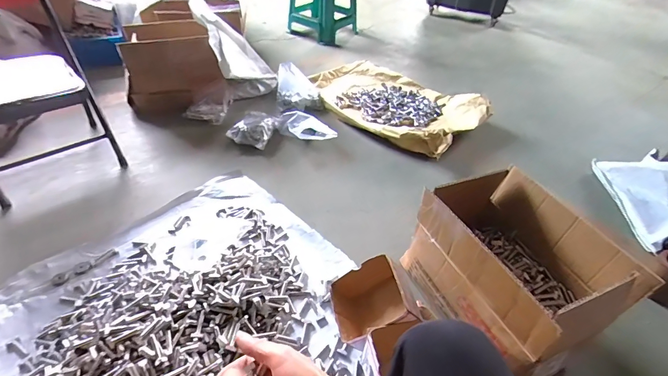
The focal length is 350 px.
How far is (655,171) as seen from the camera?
104.6cm

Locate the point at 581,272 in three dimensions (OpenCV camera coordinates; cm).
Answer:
(48.3, 16.5, 67.9)

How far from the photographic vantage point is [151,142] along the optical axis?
121.5cm

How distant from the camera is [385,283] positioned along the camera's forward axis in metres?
0.711

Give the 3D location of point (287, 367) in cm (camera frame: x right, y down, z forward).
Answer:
(-4.2, 15.9, 31.0)

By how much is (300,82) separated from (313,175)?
43.4cm

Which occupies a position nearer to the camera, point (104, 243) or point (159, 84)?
point (104, 243)

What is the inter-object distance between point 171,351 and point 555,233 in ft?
2.556

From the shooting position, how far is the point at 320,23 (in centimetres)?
194.9

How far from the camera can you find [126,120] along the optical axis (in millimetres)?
1330

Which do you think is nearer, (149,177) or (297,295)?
(297,295)

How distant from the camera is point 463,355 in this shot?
13.80 inches

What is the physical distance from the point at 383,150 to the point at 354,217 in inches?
11.38

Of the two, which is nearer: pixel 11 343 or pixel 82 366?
pixel 82 366

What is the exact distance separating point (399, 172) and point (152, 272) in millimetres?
778

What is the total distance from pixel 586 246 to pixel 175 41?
1357 millimetres

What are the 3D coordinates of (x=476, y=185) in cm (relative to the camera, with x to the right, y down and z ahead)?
(35.6, -0.6, 87.0)

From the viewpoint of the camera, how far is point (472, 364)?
34.6cm

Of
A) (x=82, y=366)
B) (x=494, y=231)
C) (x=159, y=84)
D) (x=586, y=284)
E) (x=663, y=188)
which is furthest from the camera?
(x=159, y=84)

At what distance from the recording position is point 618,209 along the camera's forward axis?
1020 mm

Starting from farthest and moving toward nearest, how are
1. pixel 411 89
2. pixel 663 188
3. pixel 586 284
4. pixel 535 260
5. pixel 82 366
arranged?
pixel 411 89
pixel 663 188
pixel 535 260
pixel 586 284
pixel 82 366

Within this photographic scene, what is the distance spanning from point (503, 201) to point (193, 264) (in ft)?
2.430

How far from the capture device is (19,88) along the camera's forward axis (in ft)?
3.058
